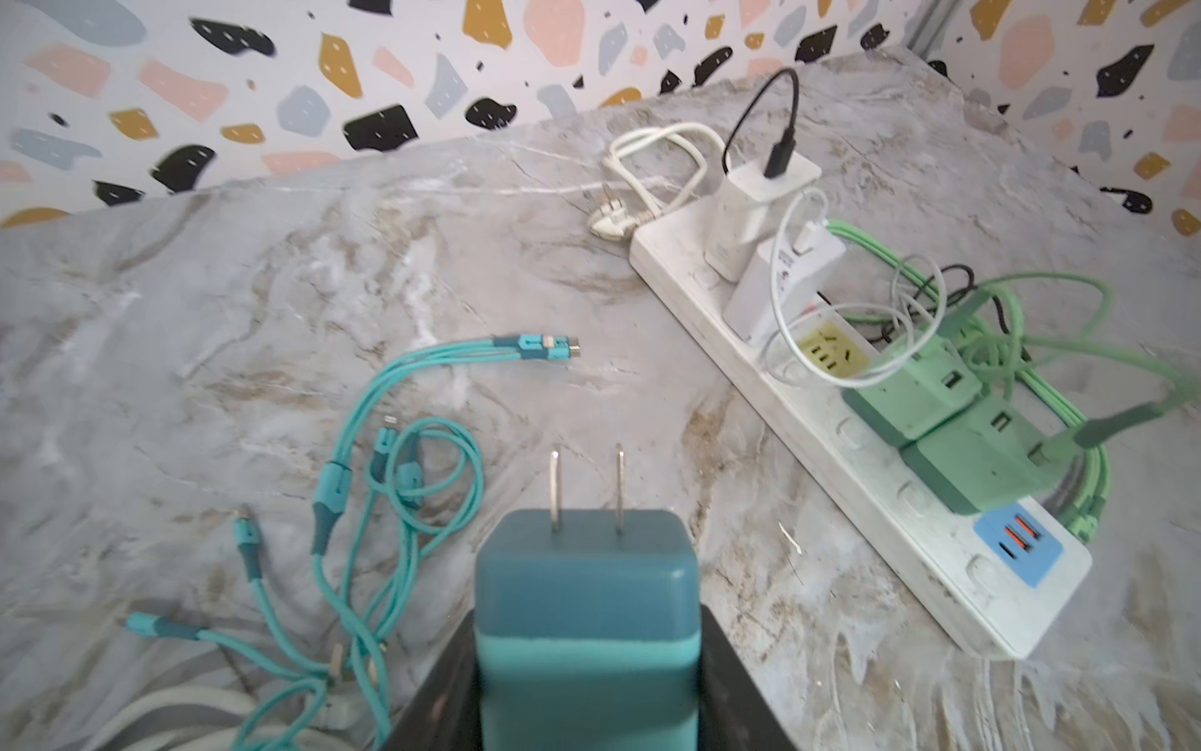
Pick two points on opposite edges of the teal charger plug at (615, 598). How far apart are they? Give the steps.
Actual size ≈ 3.9 cm
Endpoints: (475, 598), (699, 598)
Size in the image = 699 - 475 = 224 px
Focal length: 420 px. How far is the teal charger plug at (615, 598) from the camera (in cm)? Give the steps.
Depth = focal length * actual size / size in the image = 420 * 3.9 / 224 = 7.3 cm
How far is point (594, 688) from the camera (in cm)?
7.3
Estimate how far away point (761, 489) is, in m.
0.25
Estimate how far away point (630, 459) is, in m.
0.25
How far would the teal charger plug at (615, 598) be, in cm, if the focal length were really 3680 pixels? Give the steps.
Depth = focal length * actual size / size in the image = 3680 * 3.9 / 224 = 64.1 cm
